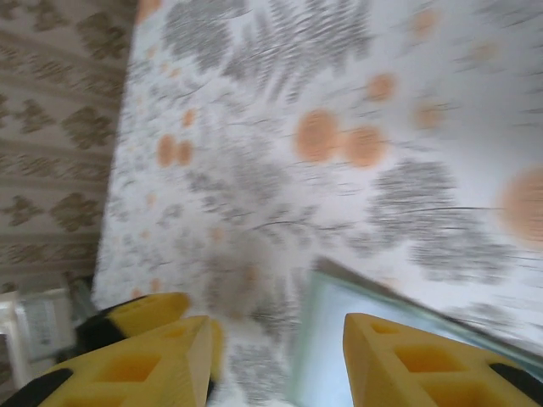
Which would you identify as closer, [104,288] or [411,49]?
[411,49]

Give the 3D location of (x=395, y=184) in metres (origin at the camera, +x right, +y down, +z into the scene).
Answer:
(0.076, -0.012, 0.207)

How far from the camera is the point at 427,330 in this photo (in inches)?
7.50

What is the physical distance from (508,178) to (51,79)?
56.2 centimetres

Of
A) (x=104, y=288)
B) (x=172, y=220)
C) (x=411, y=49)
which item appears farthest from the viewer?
(x=104, y=288)

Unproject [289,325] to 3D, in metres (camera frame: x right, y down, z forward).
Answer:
(0.012, 0.096, 0.260)

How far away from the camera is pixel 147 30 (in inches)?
17.29

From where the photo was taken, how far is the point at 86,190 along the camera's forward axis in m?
0.552

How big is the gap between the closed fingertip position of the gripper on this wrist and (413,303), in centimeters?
13.5

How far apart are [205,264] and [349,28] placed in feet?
0.802

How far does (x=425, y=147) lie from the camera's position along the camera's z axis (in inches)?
7.70

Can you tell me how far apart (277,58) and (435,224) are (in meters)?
0.184

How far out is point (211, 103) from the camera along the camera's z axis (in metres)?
0.338

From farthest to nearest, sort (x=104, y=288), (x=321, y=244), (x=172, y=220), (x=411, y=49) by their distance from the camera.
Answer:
(x=104, y=288)
(x=172, y=220)
(x=321, y=244)
(x=411, y=49)

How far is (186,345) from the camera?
0.238ft

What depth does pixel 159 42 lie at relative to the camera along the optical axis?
41.6 cm

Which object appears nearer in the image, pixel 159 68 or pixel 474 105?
pixel 474 105

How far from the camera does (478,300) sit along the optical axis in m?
0.174

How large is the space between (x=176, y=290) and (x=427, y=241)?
0.276 meters

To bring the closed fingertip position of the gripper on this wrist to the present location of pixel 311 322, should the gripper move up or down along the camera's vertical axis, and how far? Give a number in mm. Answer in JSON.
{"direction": "down", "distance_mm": 53}

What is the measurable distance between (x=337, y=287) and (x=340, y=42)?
0.573 ft

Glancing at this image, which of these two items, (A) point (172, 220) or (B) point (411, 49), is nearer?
(B) point (411, 49)

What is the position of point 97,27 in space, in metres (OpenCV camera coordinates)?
(-0.265, -0.265, 0.493)

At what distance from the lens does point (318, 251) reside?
0.802 ft

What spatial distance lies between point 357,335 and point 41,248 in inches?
23.51

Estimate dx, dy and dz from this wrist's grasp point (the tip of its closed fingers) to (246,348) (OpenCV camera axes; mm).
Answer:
(-25, 93, 198)

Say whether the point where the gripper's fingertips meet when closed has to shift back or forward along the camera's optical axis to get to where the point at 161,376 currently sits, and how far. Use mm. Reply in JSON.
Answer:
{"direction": "back", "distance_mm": 32}
